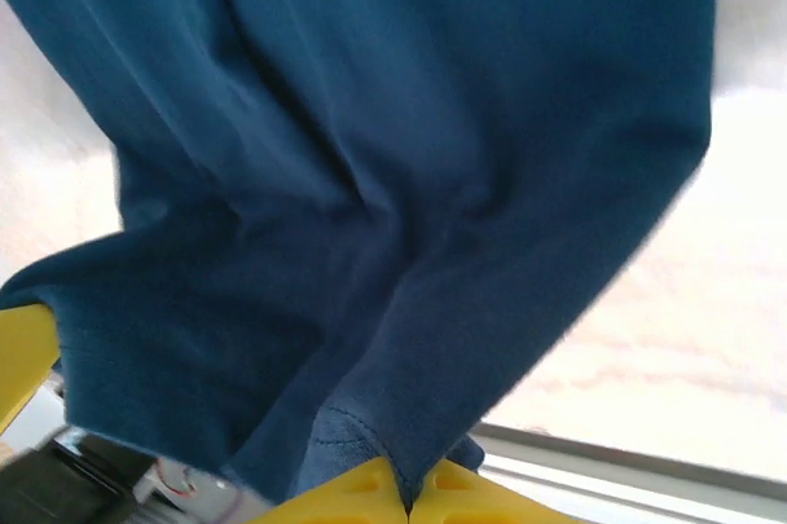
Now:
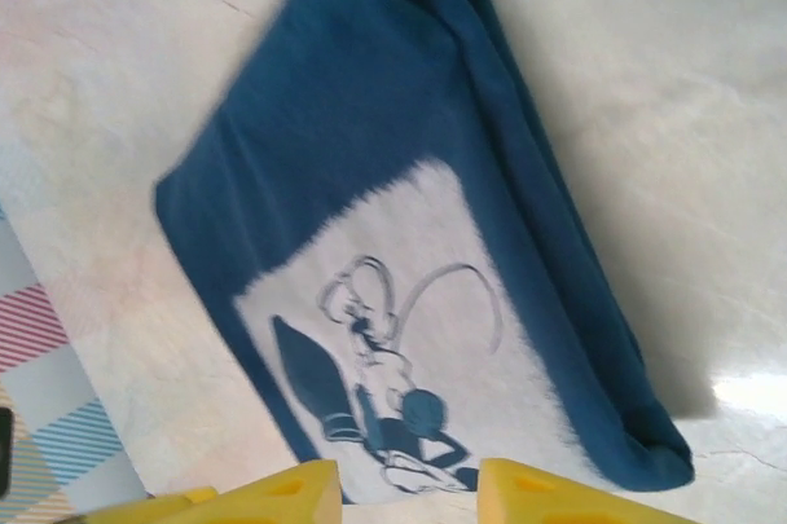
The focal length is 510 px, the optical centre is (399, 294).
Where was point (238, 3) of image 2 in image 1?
out of view
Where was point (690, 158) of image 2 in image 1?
out of view
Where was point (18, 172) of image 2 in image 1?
out of view
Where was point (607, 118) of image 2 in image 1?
out of view
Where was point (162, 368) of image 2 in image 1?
out of view
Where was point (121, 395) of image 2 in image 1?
out of view
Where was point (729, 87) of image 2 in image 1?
out of view
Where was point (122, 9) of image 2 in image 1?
out of view
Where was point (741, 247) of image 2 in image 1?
out of view
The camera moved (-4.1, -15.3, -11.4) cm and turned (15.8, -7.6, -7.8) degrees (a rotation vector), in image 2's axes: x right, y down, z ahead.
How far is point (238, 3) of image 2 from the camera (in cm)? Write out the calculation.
In image 1: out of view, so can't triangulate
Depth by eye ≈ 22.6 cm
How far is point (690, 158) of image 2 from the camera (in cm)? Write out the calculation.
In image 1: out of view, so can't triangulate
Depth by eye ≈ 14.5 cm
